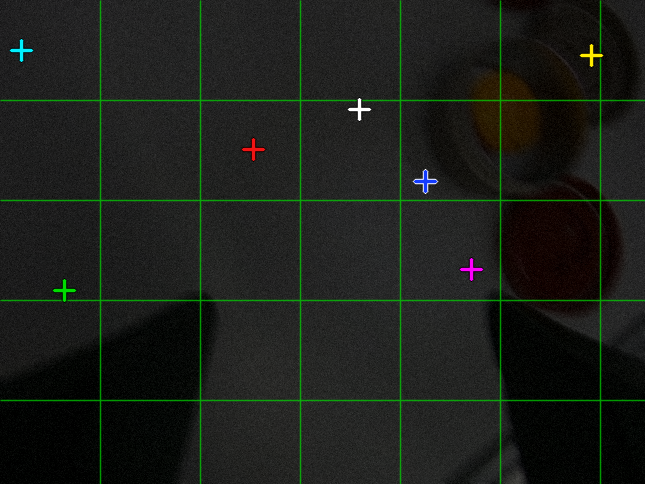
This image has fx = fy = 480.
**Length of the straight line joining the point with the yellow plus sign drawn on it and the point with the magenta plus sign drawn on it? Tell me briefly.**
Roughly 23.5 cm in a straight line.

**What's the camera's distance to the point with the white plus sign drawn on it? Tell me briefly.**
Somewhere near 35.4 cm.

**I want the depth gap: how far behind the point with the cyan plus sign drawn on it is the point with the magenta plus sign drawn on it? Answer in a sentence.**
My estimate is 8.4 cm.

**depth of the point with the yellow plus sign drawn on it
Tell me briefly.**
Maybe 42.0 cm.

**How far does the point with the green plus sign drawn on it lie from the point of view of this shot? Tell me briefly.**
Somewhere near 29.1 cm.

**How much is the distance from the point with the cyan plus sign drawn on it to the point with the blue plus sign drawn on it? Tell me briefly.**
About 28.1 cm apart.

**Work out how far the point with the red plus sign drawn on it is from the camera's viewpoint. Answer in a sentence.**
Its depth is about 32.9 cm.

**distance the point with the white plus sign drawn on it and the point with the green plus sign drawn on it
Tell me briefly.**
Around 23.2 cm, point to point.

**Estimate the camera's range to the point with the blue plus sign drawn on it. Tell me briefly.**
36.7 cm or so.

